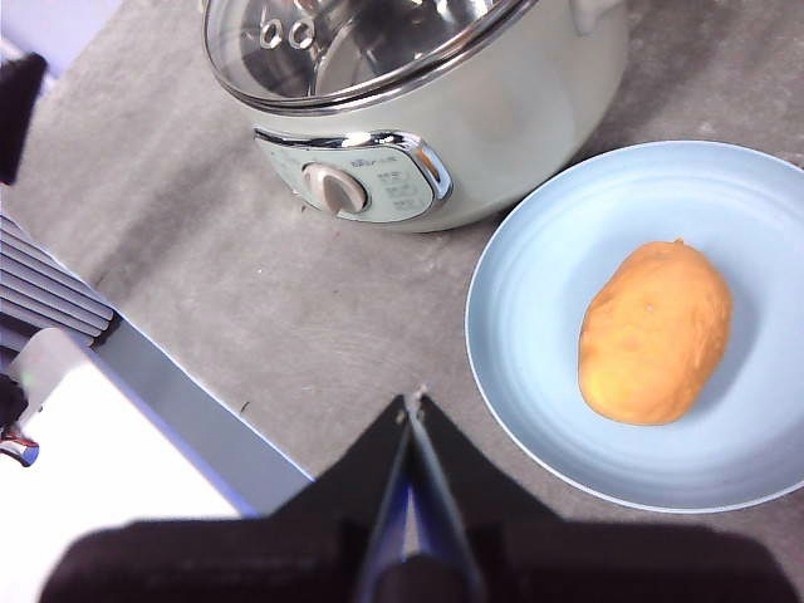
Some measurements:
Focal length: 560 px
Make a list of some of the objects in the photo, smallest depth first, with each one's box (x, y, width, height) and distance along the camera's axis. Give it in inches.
orange potato: [579, 240, 153, 185], 9.8 in
white electric cooking pot: [205, 0, 422, 231], 10.8 in
light blue plate: [466, 141, 338, 372], 13.3 in

